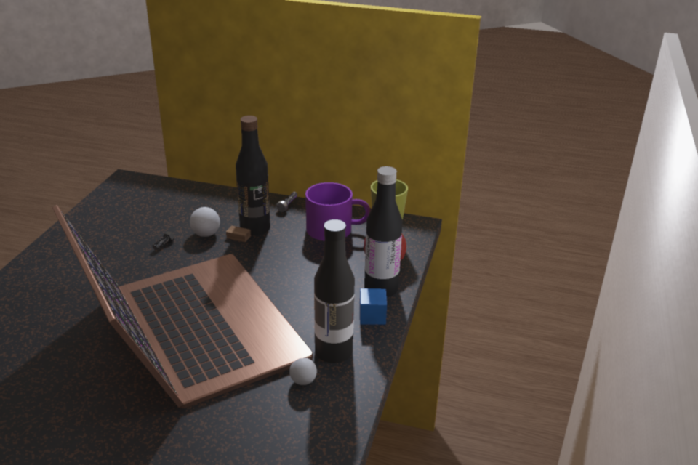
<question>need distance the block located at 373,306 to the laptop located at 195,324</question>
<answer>They're about 0.9 ft apart.</answer>
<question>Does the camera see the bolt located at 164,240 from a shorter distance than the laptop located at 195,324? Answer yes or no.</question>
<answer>No.</answer>
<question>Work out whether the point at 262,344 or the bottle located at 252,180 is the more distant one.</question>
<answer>The bottle located at 252,180 is further away.</answer>
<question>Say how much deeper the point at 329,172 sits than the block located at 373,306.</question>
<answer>Depth difference is 1.9 ft.</answer>
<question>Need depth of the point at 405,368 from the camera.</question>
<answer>Roughly 6.8 ft.</answer>
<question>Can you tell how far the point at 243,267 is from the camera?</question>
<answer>Its depth is about 4.4 ft.</answer>
